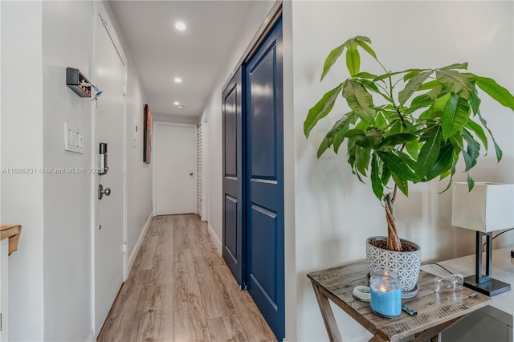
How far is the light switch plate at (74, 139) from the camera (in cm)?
112.1
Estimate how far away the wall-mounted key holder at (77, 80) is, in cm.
108.7
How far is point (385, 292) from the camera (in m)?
0.79
